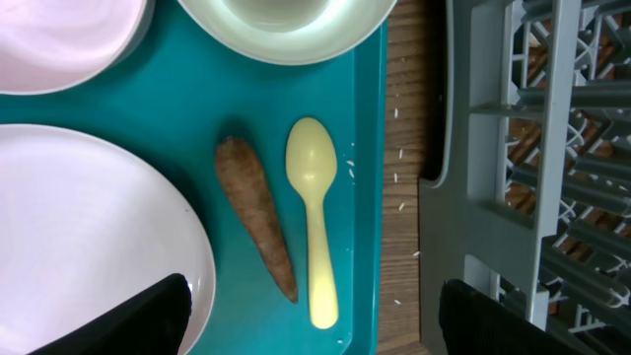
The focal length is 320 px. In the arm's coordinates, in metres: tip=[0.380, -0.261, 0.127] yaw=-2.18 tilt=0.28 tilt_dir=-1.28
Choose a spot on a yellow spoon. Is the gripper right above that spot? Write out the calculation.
Yellow spoon: pixel (312, 161)
Going straight down, the gripper lands at: (281, 184)
Offset right in the picture ≈ 0.020 m
Offset up in the picture ≈ 0.017 m
Picture right, in the arm's axes = (cos(yaw), sin(yaw)) = (cos(-2.18), sin(-2.18)) = (-0.572, -0.820)
Picture up, in the arm's axes = (-sin(yaw), cos(yaw)) = (0.820, -0.572)
Move = offset right × picture right + offset up × picture up = 0.020 × (-0.572, -0.820) + 0.017 × (0.820, -0.572) = (0.003, -0.026) m
Target = tip + move = (0.380, -0.261) + (0.003, -0.026) = (0.383, -0.287) m
Length of the move = √(0.003² + (-0.026)²) = 0.026 m
Lined up (within 0.02 m)? 0.026 ≥ 0.02, so no
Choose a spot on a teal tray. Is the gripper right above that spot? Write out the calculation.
Teal tray: pixel (187, 94)
Going straight down, the gripper lands at: (281, 184)
Offset right in the picture ≈ -0.056 m
Offset up in the picture ≈ 0.059 m
Picture right, in the arm's axes = (cos(yaw), sin(yaw)) = (cos(-2.18), sin(-2.18)) = (-0.572, -0.820)
Picture up, in the arm's axes = (-sin(yaw), cos(yaw)) = (0.820, -0.572)
Move = offset right × picture right + offset up × picture up = -0.056 × (-0.572, -0.820) + 0.059 × (0.820, -0.572) = (0.080, 0.012) m
Target = tip + move = (0.380, -0.261) + (0.080, 0.012) = (0.460, -0.249) m
Length of the move = √(0.080² + 0.012²) = 0.081 m
Lined up (within 0.02 m)? 0.081 ≥ 0.02, so no
